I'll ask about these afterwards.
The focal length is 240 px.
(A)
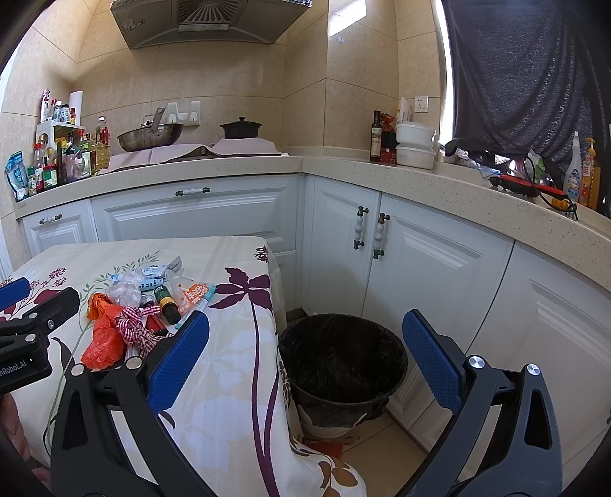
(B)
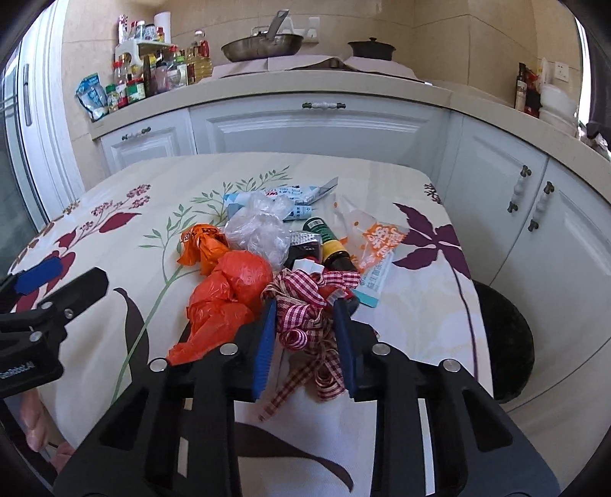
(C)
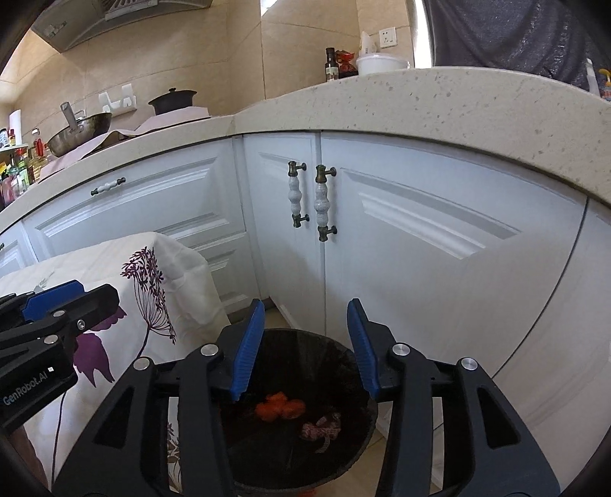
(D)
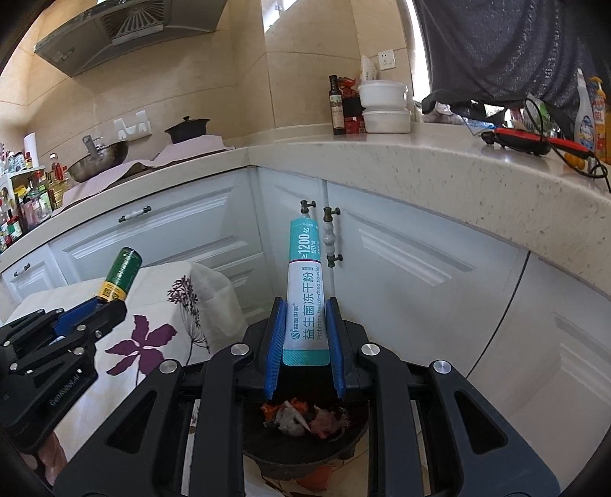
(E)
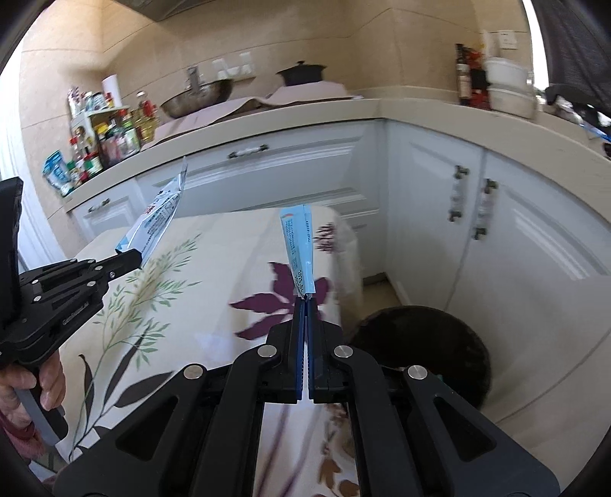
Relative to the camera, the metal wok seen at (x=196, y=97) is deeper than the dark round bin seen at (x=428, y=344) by 234 millimetres.
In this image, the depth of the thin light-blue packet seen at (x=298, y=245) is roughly 142 millimetres.
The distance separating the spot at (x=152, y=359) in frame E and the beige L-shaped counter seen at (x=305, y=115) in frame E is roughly 633 millimetres.
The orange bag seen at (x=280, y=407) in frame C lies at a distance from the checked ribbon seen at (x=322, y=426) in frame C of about 84 millimetres.
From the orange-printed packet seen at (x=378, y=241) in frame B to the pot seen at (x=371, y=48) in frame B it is 880 millimetres.
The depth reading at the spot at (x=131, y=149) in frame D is 879 millimetres.
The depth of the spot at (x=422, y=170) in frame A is 857 millimetres.
